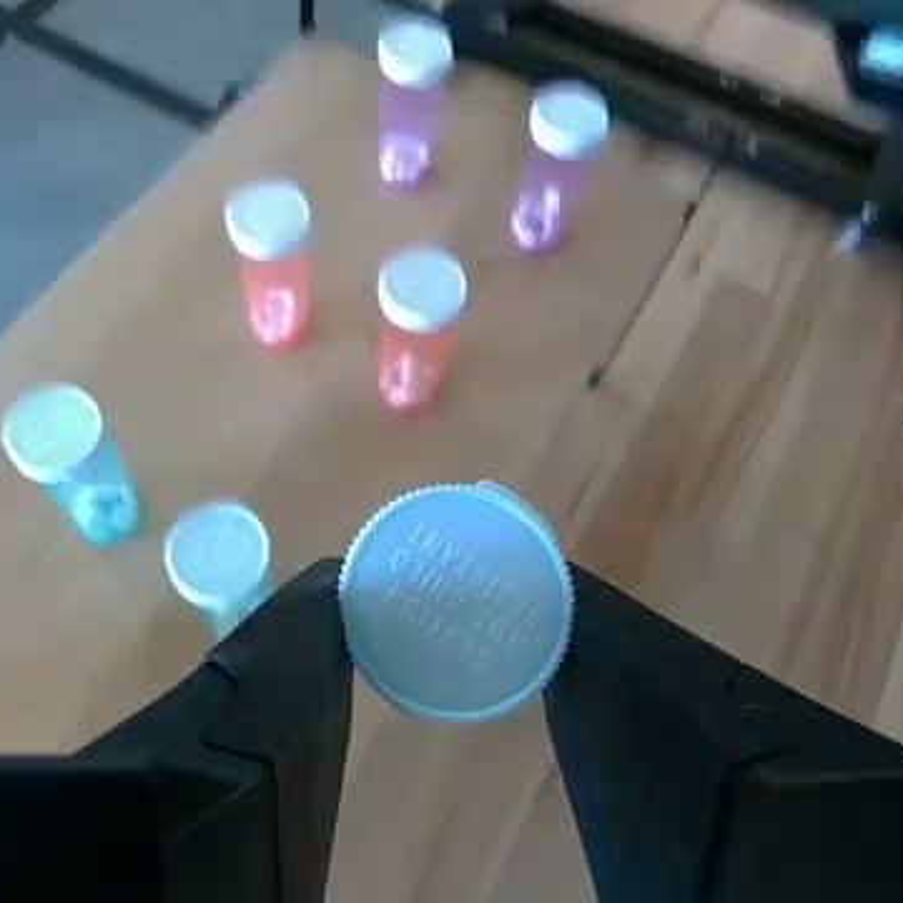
<question>Is the probably pale-green bottle at (452,603) more than 6 cm in width? (yes/no)</question>
<answer>No.</answer>
<question>How far is the shelf at (781,477) from where the picture was taken? Reply in plain English.</question>
<answer>In this image, the depth of the shelf at (781,477) is roughly 45.9 cm.</answer>
<question>I'd like the distance from the camera to the probably pale-green bottle at (452,603). Reply in plain English.</question>
<answer>The probably pale-green bottle at (452,603) sits 9.0 cm from the camera.</answer>
